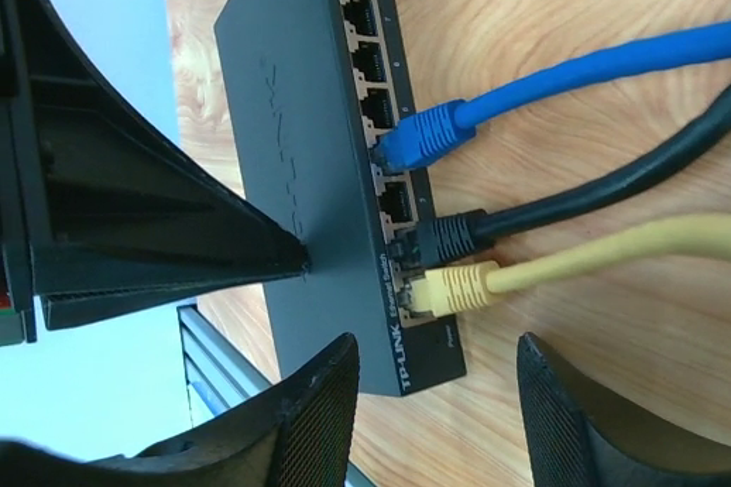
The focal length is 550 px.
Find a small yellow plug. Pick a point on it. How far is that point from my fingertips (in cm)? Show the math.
Where the fingertips would meet: at (438, 356), depth ≈ 14.9 cm
Small yellow plug: at (456, 290), depth ≈ 14.5 cm
Forward = object depth - fingertip depth = 14.5 - 14.9 = -0.4 cm
Right of the fingertips ≈ 0.5 cm
Down from the fingertips ≈ -1.8 cm
Straight-line distance = √(forward² + right² + down²) = √((-0.4)² + 0.5² + (-1.8)²) = 1.9 cm
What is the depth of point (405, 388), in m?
0.161
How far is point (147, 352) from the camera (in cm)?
48.7
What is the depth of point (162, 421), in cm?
50.9
